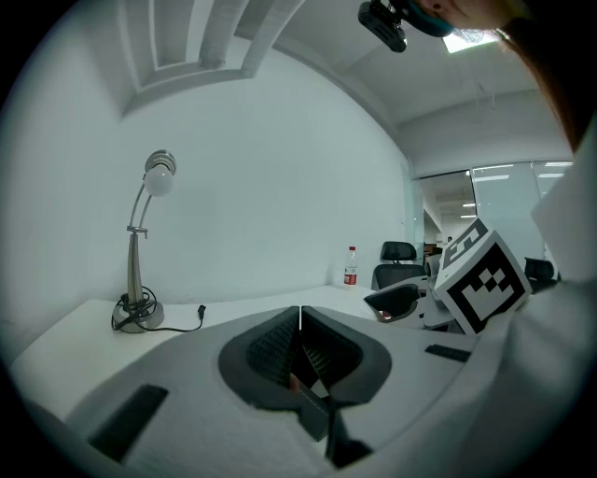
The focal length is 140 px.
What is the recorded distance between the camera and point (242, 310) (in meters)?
0.42

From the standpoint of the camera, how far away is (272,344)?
0.07 m

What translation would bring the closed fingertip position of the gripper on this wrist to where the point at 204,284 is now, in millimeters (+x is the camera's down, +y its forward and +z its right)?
(113, 333, -347)

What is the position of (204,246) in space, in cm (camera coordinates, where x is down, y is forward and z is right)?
(3.0, 44.7, -33.2)

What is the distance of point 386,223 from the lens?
1.16 m

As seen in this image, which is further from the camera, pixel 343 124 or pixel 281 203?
pixel 343 124

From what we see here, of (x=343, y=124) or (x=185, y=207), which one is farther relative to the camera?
(x=343, y=124)

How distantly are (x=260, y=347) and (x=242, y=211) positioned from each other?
0.52 metres

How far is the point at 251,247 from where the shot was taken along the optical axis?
538 millimetres

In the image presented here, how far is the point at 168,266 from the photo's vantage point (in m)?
0.38

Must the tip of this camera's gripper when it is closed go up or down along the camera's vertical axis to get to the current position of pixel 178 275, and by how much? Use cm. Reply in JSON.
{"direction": "down", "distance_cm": 7.7}

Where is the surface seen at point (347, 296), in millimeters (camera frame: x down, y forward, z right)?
(268, 605, 227)

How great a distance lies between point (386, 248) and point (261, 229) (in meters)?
1.08

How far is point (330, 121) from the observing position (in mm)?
782

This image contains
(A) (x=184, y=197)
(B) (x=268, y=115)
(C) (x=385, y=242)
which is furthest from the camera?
(C) (x=385, y=242)

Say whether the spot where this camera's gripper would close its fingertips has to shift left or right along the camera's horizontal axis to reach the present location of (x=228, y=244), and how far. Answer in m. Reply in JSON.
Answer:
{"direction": "left", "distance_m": 0.269}

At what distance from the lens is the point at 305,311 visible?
3.78 inches

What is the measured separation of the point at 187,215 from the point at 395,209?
1.70m

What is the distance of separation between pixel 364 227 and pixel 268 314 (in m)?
1.00

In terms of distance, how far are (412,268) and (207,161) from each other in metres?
1.64

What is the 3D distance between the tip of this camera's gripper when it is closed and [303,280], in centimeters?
58.4

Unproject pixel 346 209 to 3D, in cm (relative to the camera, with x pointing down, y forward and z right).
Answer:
(-17.9, 83.7, 29.8)

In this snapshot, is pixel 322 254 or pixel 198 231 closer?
pixel 198 231

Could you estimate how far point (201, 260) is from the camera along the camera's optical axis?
439mm

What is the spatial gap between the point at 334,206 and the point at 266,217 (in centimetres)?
40.7

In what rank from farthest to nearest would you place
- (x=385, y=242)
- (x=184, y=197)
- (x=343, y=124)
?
(x=385, y=242)
(x=343, y=124)
(x=184, y=197)

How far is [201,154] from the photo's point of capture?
424 mm
